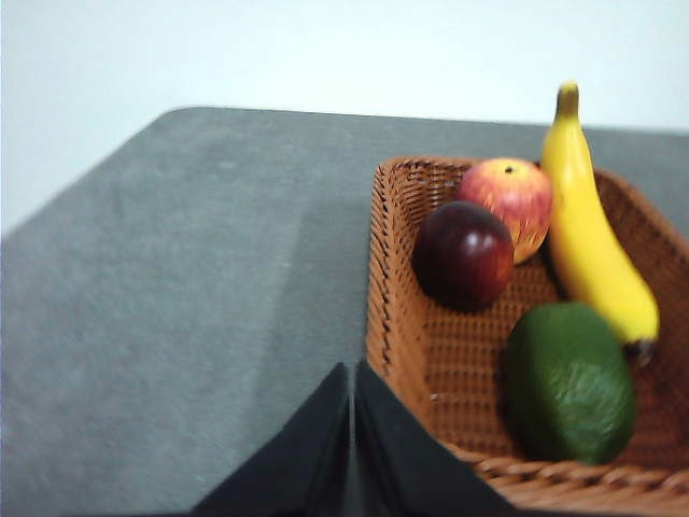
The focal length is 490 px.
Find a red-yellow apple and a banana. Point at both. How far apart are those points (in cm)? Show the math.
Red-yellow apple: at (509, 200), depth ~ 32.8 cm
Banana: at (592, 233), depth ~ 32.4 cm
Offset in the image plane ~ 5.8 cm
Depth offset = 32.8 - 32.4 = 0.4 cm
Distance = sqrt(offset in the image plane**2 + depth offset**2) = sqrt(5.8**2 + 0.4**2) = 5.8 cm
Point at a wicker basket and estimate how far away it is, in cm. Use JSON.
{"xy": [401, 324], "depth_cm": 24.3}
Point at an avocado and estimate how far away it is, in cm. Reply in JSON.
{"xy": [568, 381], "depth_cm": 21.1}
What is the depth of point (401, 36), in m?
0.64
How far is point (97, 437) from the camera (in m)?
0.24
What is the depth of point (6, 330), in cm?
29.3
